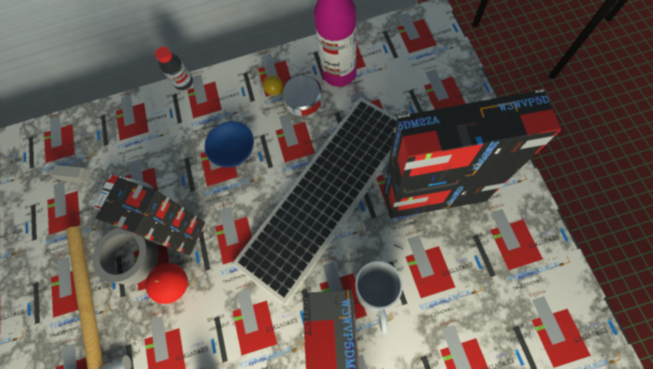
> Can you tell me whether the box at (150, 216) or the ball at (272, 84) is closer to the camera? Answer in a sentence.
Of the box at (150, 216) and the ball at (272, 84), the lower depth value goes to the box.
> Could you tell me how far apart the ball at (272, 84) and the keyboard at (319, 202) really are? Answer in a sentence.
The segment joining the ball at (272, 84) and the keyboard at (319, 202) has a length of 27.7 cm.
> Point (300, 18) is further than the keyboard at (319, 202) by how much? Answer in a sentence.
Point (300, 18) sits deeper in the scene than the keyboard at (319, 202), by 29.0 cm.
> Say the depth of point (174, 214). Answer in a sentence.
In camera coordinates, point (174, 214) has a depth of 66.5 cm.
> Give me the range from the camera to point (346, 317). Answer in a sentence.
In this image, the depth of point (346, 317) is roughly 43.8 cm.
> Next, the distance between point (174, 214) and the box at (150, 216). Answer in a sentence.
Between point (174, 214) and the box at (150, 216), the distance is 6.5 cm.
